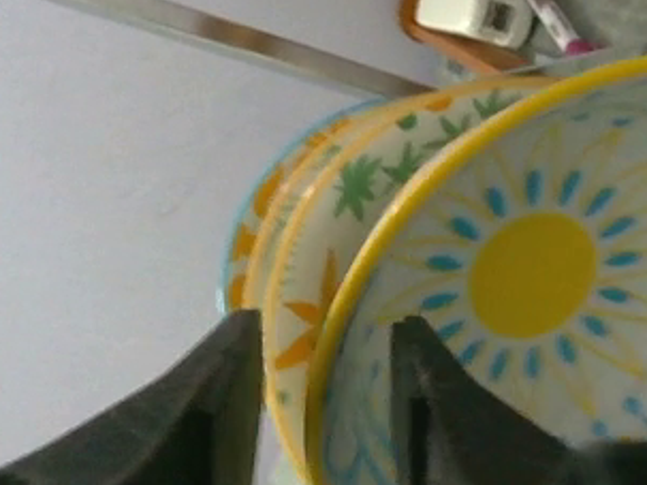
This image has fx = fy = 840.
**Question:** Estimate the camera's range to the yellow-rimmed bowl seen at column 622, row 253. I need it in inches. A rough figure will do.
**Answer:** 7

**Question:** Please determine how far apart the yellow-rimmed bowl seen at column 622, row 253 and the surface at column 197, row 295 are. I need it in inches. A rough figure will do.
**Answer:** 21

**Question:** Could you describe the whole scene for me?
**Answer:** Several round, colourfully painted dishes sit overlapping on the right, with dark gripper fingers reaching in from the bottom. A plain, pale surface fills the left side, with a metallic strip running across the top. A few small items, including a white object, are partly visible in the upper right corner.

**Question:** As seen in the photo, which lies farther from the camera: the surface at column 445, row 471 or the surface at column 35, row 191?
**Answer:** surface at column 35, row 191

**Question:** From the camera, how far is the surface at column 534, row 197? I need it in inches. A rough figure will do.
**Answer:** 6

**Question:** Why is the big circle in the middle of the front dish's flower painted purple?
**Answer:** It isn't purple; the circle at the centre of that flower is yellow.

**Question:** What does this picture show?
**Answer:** It shows a close-up of a gripper's dark fingers at the edge of a stack of brightly decorated dishes.

